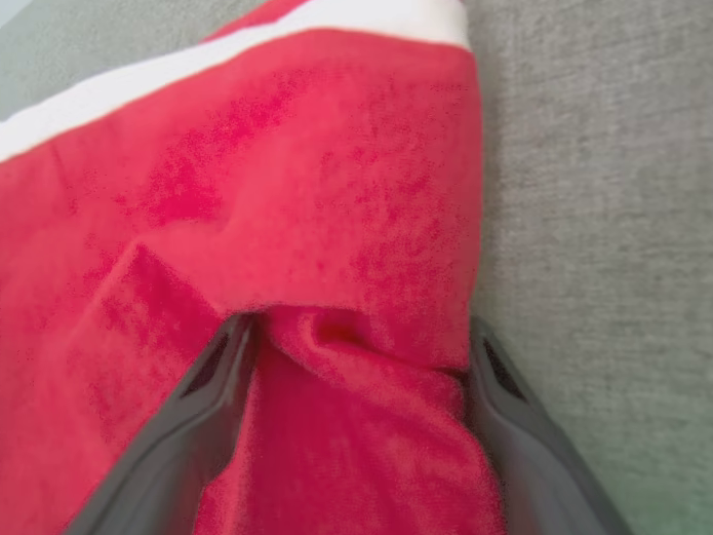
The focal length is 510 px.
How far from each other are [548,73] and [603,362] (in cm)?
6.2

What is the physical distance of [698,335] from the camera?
9.0 centimetres

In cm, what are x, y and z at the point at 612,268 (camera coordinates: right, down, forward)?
(5.1, 0.0, 9.9)

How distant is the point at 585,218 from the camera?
0.104 metres

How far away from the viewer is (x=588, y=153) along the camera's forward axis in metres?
0.104

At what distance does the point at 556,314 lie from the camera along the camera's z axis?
0.105 metres

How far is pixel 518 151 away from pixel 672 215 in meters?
0.034

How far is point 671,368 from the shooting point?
92 millimetres

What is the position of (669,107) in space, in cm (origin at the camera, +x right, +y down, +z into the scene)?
(5.9, -3.0, 9.4)

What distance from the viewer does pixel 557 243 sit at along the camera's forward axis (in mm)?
106

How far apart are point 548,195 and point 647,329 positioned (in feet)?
0.109

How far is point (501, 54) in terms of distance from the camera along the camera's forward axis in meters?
0.115

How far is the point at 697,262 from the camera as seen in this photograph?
91 mm

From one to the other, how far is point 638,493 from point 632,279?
40 mm

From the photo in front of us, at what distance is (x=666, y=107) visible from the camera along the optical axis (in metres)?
0.094

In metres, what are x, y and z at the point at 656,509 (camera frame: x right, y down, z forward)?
(0.054, 0.044, 0.090)
